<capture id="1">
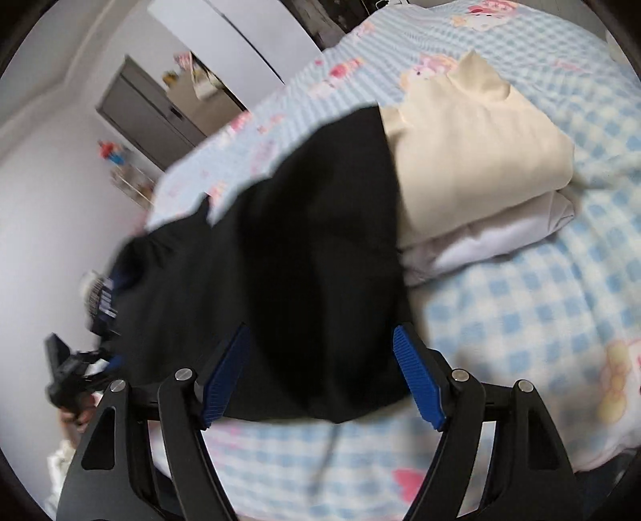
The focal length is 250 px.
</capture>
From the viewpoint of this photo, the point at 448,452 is 41 millimetres away.
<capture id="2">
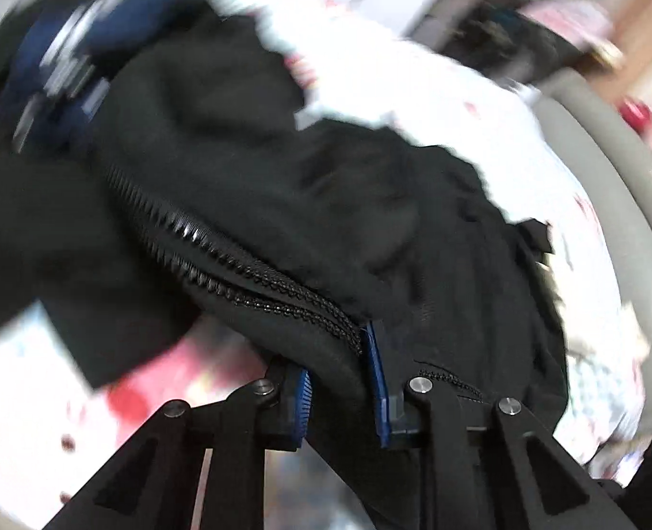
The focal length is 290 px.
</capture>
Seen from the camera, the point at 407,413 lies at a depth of 70 millimetres.
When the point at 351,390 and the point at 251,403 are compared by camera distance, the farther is the point at 351,390.
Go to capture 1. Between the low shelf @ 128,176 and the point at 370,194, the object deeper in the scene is the low shelf @ 128,176.
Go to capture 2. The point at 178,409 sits 64 millimetres from the camera.
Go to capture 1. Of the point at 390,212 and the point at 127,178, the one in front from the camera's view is the point at 390,212.
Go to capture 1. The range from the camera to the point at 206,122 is 1976 millimetres.
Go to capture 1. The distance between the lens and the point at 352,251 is 175 millimetres.
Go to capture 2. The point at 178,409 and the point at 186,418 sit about 4 millimetres from each other.
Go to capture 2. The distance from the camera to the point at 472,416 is 63 millimetres.
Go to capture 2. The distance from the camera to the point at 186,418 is 61 millimetres.
